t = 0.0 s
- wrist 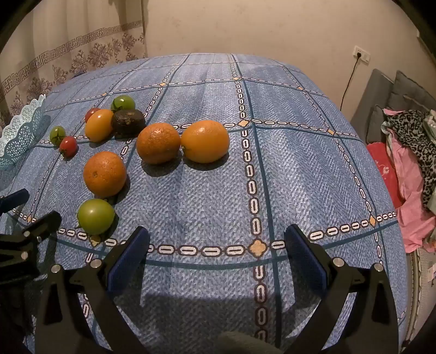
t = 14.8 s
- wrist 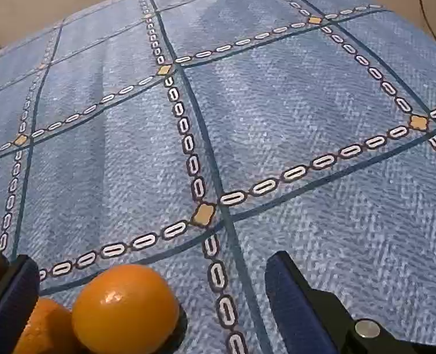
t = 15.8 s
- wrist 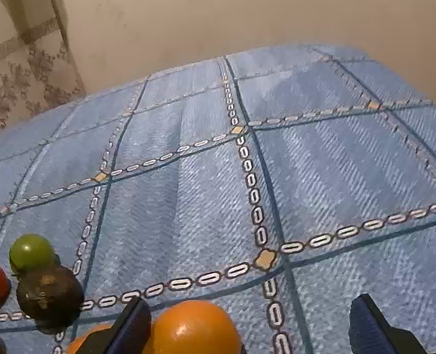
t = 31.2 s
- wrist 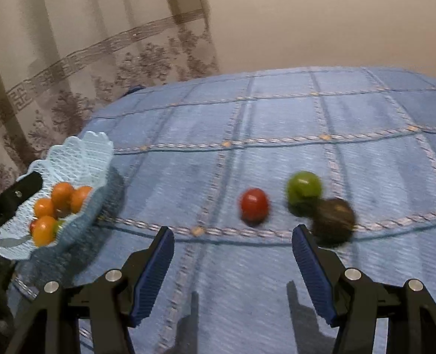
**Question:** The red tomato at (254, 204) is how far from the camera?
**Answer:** As far as I can tell, the red tomato at (254, 204) is 19.1 cm from the camera.

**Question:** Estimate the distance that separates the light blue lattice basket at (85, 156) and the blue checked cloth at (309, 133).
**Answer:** The real-world distance between the light blue lattice basket at (85, 156) and the blue checked cloth at (309, 133) is approximately 32.3 cm.

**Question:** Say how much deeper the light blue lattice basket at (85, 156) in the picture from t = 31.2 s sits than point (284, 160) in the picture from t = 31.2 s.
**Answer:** Measured from the camera, the light blue lattice basket at (85, 156) in the picture from t = 31.2 s sits behind point (284, 160) in the picture from t = 31.2 s by 6.0 cm.

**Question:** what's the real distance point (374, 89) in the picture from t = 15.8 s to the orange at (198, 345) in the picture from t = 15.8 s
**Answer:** Straight-line distance, point (374, 89) in the picture from t = 15.8 s to the orange at (198, 345) in the picture from t = 15.8 s: 28.9 cm.

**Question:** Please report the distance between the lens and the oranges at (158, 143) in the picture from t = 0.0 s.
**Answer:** The oranges at (158, 143) in the picture from t = 0.0 s lies at roughly 12.4 cm from the camera.

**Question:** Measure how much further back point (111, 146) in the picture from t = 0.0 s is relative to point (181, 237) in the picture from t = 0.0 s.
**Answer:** With point (181, 237) in the picture from t = 0.0 s set to zero depth, point (111, 146) in the picture from t = 0.0 s sits at 5.3 cm.

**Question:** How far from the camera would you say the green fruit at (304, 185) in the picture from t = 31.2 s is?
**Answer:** The range from the camera to the green fruit at (304, 185) in the picture from t = 31.2 s is 18.1 cm.

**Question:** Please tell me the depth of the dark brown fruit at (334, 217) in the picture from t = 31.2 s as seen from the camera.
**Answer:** Relative to the camera, the dark brown fruit at (334, 217) in the picture from t = 31.2 s sits at a depth of 15.6 cm.

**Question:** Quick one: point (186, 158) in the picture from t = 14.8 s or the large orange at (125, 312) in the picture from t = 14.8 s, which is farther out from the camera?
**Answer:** Ranking the large orange at (125, 312) in the picture from t = 14.8 s and point (186, 158) in the picture from t = 14.8 s by depth, the farther comes out as point (186, 158) in the picture from t = 14.8 s.

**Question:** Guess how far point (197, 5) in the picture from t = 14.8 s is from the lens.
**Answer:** Seen from the camera, point (197, 5) in the picture from t = 14.8 s lies at a depth of 32.0 cm.

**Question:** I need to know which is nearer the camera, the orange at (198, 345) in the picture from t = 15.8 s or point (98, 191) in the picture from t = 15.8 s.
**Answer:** Comparing the orange at (198, 345) in the picture from t = 15.8 s with point (98, 191) in the picture from t = 15.8 s, the nearer to the camera is the orange at (198, 345) in the picture from t = 15.8 s.

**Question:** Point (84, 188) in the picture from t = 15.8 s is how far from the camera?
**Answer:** The camera sees point (84, 188) in the picture from t = 15.8 s at a depth of 26.3 cm.

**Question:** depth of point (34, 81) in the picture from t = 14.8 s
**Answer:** Point (34, 81) in the picture from t = 14.8 s is at a depth of 31.4 cm.

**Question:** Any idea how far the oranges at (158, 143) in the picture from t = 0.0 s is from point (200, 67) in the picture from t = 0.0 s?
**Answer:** Measured in 3D, the distance from the oranges at (158, 143) in the picture from t = 0.0 s to point (200, 67) in the picture from t = 0.0 s is 27.9 cm.

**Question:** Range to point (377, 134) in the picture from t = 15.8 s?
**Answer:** The distance from the camera to point (377, 134) in the picture from t = 15.8 s is 22.1 cm.

